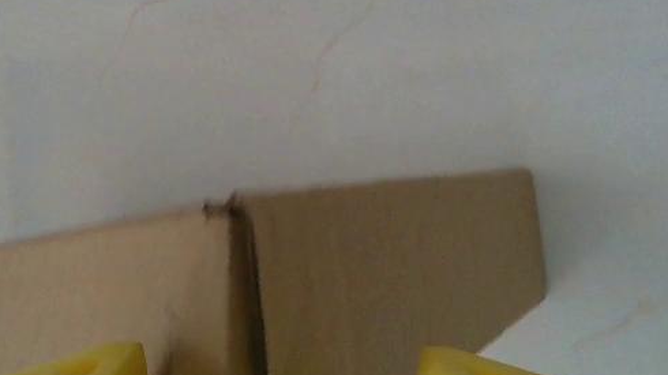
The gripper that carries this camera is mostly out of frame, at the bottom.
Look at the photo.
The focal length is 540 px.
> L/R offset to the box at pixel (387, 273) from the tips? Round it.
right: 2cm
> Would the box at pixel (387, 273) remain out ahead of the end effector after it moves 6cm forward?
nope
